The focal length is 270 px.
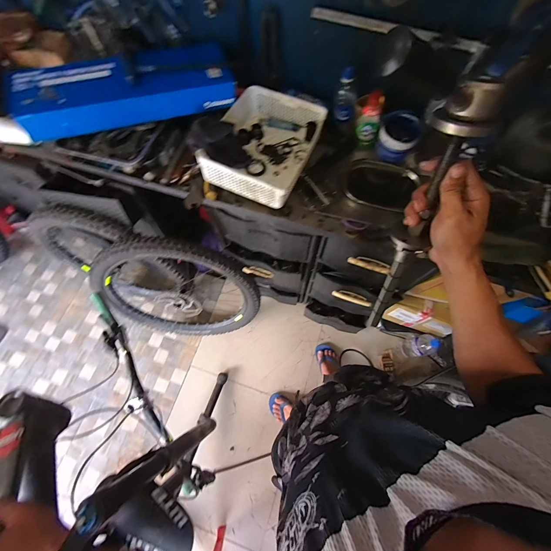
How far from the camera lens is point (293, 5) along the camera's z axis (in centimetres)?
63.3

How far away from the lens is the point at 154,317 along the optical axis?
53.86 inches

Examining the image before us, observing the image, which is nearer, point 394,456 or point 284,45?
point 394,456

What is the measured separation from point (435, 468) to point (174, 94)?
34.40 inches

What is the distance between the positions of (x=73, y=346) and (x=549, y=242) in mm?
1958

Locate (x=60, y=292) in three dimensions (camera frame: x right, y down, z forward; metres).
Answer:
(-1.224, 0.098, 1.554)

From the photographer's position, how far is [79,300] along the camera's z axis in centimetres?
153.6

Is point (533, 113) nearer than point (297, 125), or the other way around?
point (533, 113)

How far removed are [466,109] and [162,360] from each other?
4.932 ft

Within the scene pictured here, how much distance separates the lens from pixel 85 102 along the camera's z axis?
2.133ft

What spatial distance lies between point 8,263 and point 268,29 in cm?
183.4

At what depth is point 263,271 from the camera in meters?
1.026

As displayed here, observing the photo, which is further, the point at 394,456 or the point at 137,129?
the point at 137,129

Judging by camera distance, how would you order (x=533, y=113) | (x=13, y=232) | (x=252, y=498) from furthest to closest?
1. (x=13, y=232)
2. (x=252, y=498)
3. (x=533, y=113)

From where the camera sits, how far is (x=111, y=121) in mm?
685

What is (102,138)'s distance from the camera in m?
0.691

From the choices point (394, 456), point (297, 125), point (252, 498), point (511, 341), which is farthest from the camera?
point (252, 498)

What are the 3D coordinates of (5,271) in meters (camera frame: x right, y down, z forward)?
(-1.536, -0.024, 1.553)

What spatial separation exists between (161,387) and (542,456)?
147.8 cm

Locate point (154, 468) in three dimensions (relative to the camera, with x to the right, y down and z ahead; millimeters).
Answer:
(-231, 369, 520)

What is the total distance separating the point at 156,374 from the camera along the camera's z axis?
139.1 centimetres

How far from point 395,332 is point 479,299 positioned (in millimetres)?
1151

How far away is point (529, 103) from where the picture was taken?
2.038 ft
